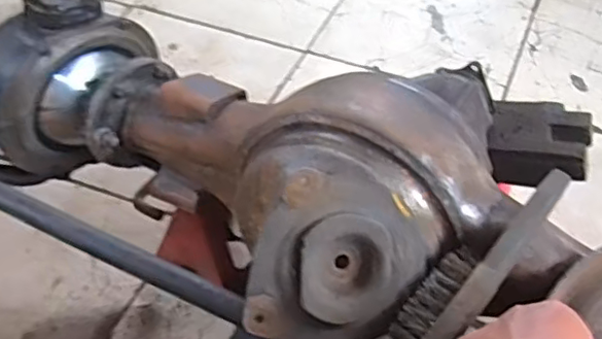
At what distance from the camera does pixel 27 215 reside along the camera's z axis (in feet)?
2.006

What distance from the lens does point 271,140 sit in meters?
0.589

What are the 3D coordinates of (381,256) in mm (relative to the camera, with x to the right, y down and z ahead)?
(64, 65, 469)

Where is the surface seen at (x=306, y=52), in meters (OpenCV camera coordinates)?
(0.015, -0.231, 1.184)

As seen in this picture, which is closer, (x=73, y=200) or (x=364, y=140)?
(x=364, y=140)

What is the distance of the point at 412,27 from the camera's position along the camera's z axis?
1181 mm

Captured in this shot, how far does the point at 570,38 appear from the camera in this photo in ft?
3.619

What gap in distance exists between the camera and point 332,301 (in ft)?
1.527

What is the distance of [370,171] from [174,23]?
0.871m

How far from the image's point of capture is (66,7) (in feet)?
2.256

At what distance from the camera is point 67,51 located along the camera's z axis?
2.303 ft

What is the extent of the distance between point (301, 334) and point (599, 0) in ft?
3.399

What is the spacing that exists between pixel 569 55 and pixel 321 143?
763mm

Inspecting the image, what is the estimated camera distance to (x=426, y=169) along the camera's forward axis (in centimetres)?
50.4

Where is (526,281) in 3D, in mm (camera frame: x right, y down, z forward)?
(196, 98, 507)

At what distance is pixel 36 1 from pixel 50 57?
0.058 metres

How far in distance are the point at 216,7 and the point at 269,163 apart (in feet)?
2.666

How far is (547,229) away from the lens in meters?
0.522

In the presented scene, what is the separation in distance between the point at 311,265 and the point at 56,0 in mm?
423
